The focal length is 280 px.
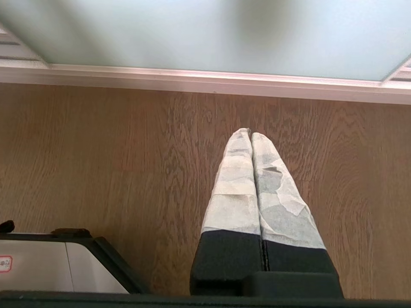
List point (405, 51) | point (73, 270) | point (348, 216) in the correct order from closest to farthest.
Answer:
point (73, 270), point (405, 51), point (348, 216)

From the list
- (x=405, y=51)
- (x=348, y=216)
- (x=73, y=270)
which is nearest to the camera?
(x=73, y=270)

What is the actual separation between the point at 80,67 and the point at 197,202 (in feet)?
1.433

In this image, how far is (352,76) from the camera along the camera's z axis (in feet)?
2.018

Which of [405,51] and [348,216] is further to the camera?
[348,216]

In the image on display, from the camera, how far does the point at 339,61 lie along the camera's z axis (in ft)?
1.863

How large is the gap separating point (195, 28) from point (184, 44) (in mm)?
57

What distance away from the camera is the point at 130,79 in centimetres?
70.5

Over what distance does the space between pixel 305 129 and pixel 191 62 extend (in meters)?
0.324

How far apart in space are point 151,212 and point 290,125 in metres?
0.407

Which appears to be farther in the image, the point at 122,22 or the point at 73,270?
the point at 122,22

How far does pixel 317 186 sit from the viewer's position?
2.145 ft

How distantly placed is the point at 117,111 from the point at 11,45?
0.298 meters

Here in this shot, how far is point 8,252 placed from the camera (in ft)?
1.375

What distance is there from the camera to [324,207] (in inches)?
25.33

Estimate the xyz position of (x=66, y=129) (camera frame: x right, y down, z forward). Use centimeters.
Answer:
(-35.5, -6.2, 73.0)

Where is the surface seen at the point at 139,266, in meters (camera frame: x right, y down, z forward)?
(-0.151, 0.259, 0.647)

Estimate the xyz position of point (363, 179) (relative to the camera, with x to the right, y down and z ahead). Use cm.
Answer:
(39.1, 6.3, 65.0)

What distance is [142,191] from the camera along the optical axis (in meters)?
0.683

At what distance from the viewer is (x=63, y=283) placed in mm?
401

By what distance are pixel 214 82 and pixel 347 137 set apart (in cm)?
36.2

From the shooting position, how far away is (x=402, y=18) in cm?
42.9
